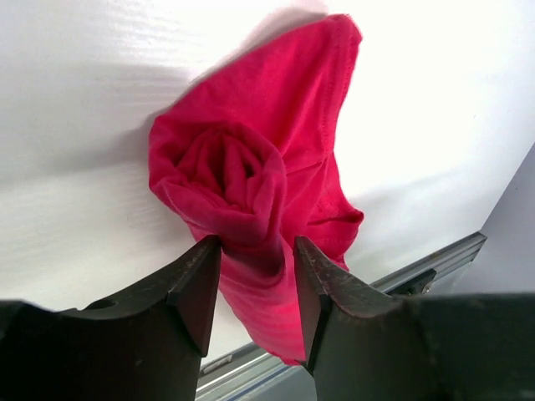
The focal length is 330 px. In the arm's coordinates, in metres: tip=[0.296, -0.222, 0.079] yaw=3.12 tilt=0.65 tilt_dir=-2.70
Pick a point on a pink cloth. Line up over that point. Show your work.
Pink cloth: pixel (242, 163)
Going straight down, the gripper lands at: (257, 240)
Gap right in the picture ≈ 0.010 m, after correcting for the viewing angle (in raw pixels, the point is left of the landing spot)
Gap up in the picture ≈ 0.026 m
Picture right, in the arm's axes = (cos(yaw), sin(yaw)) = (cos(3.12), sin(3.12)) = (-1.000, 0.022)
Picture up, in the arm's axes = (-sin(yaw), cos(yaw)) = (-0.022, -1.000)
Move = gap right * picture right + gap up * picture up = 0.010 * (-1.000, 0.022) + 0.026 * (-0.022, -1.000) = (-0.011, -0.026) m
Goal = tip + move = (0.296, -0.222) + (-0.011, -0.026) = (0.285, -0.248) m
Length of the move = sqrt((-0.011)^2 + (-0.026)^2) = 0.028 m
Lined up before the move (within 0.02 m)? 0.028 >= 0.02, so no
